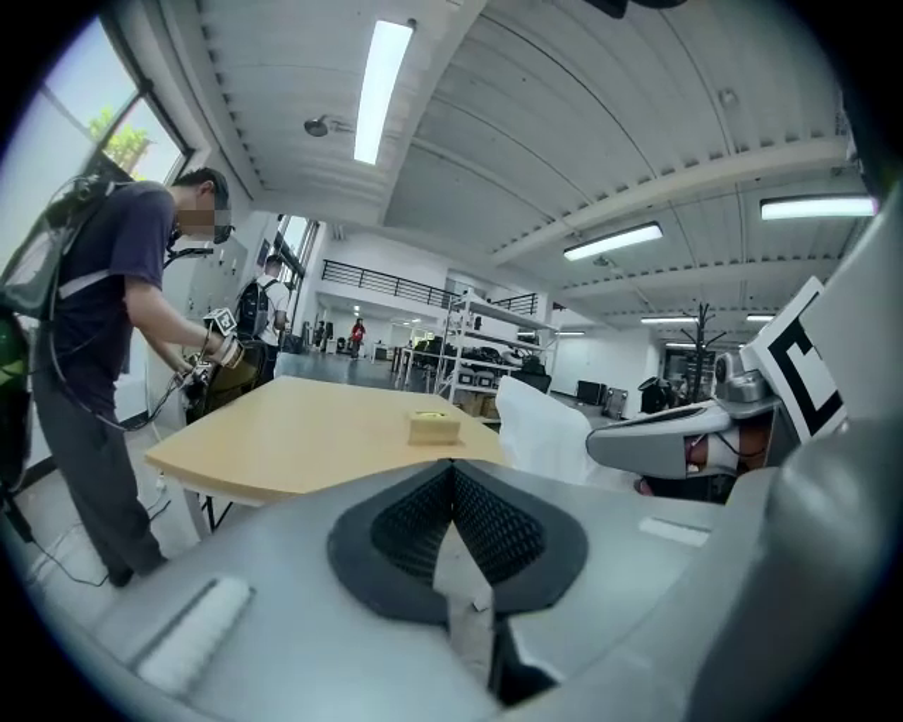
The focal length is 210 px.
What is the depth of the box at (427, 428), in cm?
65.1
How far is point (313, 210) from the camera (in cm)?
216.0
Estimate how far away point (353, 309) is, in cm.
495.3
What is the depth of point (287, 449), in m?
0.410
